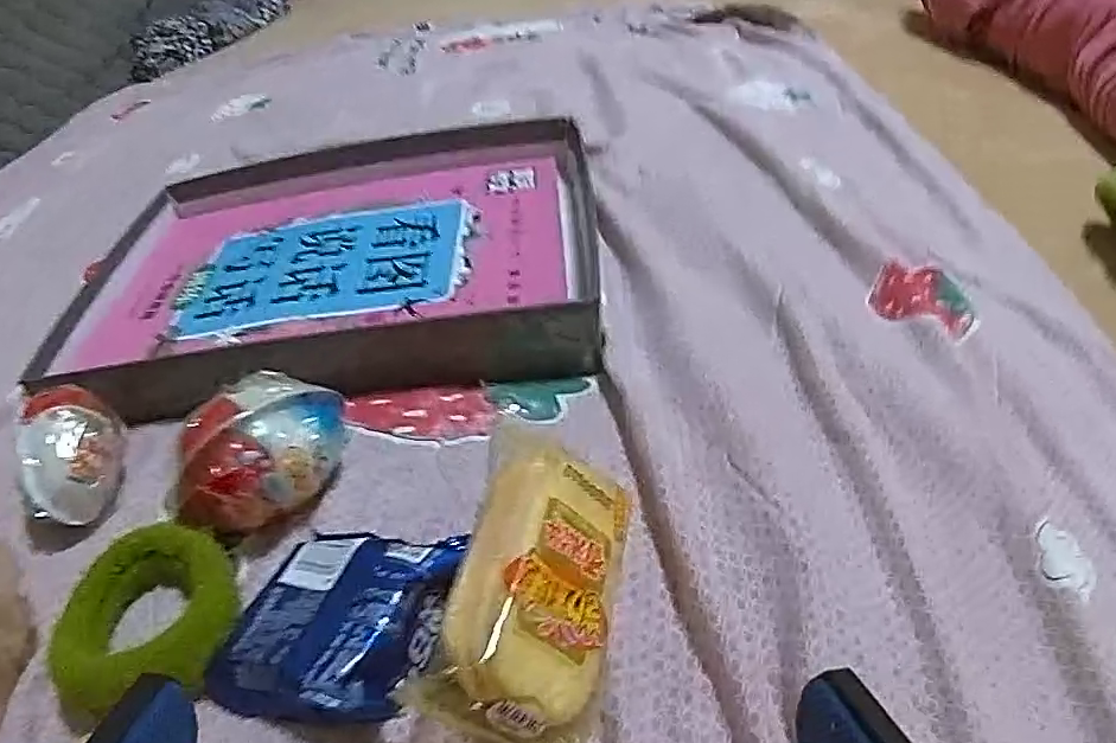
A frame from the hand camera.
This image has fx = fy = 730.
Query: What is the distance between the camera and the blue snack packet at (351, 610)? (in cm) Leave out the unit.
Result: 19.9
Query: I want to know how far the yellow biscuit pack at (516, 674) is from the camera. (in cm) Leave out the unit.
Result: 17.4
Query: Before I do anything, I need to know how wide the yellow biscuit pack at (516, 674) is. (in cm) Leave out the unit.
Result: 4.4
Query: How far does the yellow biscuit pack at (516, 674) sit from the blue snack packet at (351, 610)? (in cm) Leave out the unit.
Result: 5.3
